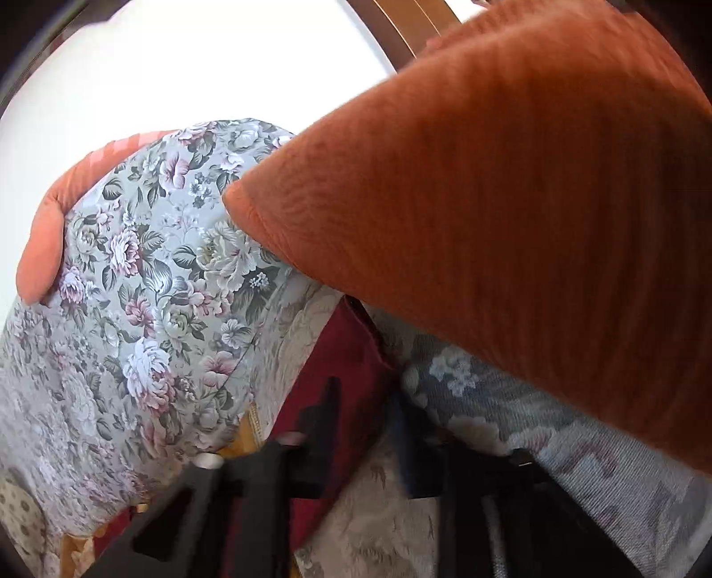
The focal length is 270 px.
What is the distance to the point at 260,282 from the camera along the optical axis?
1.209 ft

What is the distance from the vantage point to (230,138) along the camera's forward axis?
1.118 ft

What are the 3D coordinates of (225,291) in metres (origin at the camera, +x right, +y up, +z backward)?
(-0.192, 0.036, -0.365)

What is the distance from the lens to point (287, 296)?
1.058 feet

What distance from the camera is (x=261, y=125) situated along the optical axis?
0.359m

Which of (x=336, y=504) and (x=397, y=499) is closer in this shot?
(x=397, y=499)

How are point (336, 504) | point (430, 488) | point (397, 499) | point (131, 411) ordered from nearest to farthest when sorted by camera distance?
point (430, 488), point (397, 499), point (336, 504), point (131, 411)

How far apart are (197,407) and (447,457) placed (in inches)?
16.24

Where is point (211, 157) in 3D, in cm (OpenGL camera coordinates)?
(-23.3, 25.2, -33.8)

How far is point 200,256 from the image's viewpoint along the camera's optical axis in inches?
14.15

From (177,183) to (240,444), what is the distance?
1.379 feet

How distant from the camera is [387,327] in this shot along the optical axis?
162 millimetres

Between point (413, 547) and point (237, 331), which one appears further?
point (237, 331)

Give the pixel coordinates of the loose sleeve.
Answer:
(352, 351)

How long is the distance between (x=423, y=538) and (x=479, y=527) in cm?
5.2

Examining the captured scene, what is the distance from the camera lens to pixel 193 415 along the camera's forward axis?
357 millimetres

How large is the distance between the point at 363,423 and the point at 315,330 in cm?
11.5

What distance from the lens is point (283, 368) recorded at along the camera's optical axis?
25.9 cm
